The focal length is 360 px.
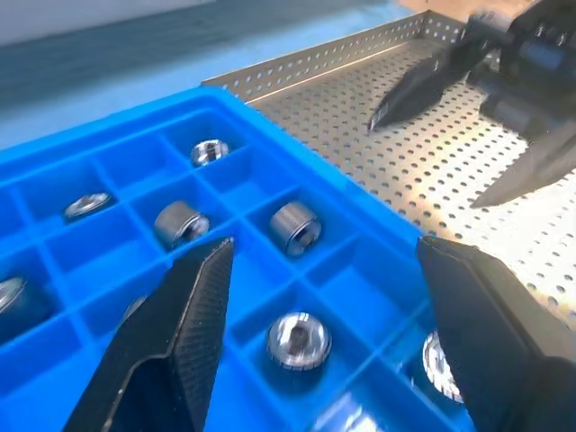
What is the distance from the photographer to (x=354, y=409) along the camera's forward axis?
0.589ft

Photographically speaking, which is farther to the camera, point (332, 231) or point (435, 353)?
point (332, 231)

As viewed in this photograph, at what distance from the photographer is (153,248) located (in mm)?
212

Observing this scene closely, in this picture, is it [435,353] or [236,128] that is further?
[236,128]

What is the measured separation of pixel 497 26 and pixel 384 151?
0.600 feet

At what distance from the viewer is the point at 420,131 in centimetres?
37.1

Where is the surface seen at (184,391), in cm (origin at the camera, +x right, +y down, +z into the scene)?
(-1.9, 3.3, 6.5)

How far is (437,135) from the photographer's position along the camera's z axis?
0.369 m

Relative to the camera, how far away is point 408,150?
0.349 meters

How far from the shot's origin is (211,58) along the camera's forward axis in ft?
1.494

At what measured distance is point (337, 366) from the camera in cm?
19.1

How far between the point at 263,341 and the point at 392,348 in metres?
0.071

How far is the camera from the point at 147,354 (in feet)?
0.197

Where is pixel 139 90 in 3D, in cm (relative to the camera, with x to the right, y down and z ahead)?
(-17.0, -14.6, 40.0)

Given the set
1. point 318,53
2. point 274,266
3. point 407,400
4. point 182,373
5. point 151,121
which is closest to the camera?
point 182,373

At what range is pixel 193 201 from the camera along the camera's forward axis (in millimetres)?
257

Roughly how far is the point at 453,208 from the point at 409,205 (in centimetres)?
3.9

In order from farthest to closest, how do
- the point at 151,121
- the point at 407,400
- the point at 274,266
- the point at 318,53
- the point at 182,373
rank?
the point at 318,53 > the point at 151,121 > the point at 274,266 > the point at 407,400 > the point at 182,373

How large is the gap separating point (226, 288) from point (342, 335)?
10.9cm

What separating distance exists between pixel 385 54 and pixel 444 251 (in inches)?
19.06

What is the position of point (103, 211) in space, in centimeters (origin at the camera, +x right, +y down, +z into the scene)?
(-11.5, -0.4, 21.8)

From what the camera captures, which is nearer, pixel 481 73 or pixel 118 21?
pixel 481 73

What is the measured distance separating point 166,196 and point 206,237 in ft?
0.170
